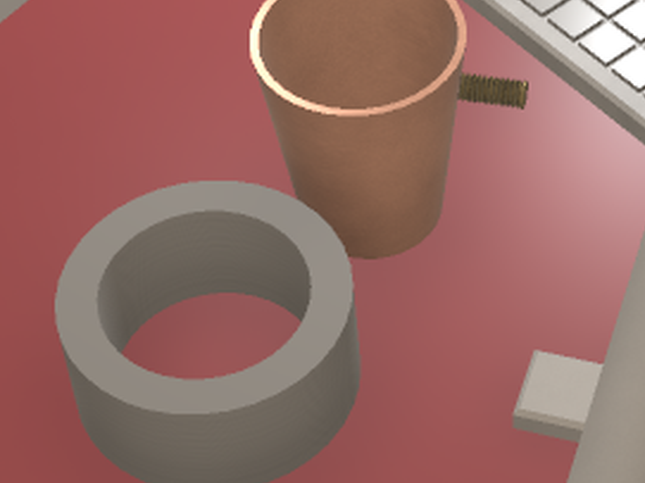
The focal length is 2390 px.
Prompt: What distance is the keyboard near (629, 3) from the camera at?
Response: 972 mm

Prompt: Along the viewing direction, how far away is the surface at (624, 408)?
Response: 513 mm

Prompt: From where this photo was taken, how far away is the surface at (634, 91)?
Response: 942 mm

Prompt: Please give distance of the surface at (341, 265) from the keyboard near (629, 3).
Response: 199 mm

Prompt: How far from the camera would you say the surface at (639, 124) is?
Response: 935 mm

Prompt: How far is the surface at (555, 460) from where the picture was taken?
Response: 850 mm

